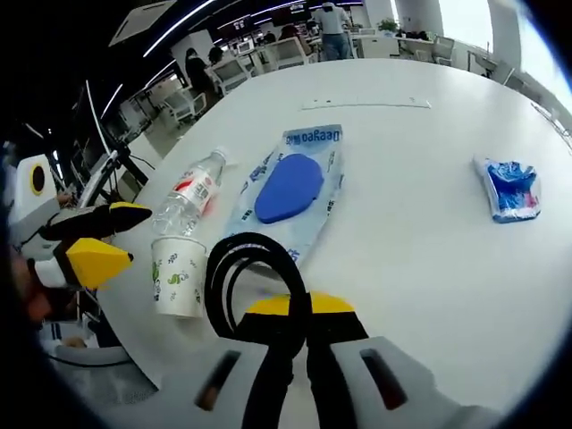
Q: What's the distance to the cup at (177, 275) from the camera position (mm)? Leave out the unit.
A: 147
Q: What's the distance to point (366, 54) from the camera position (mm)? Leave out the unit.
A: 1962
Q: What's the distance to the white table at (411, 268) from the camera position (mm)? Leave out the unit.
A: 143
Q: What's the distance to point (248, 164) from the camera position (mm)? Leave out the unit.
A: 306
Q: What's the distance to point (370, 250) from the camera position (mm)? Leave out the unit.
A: 166
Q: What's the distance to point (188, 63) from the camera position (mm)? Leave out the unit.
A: 2132
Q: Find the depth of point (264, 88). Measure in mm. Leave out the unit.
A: 603
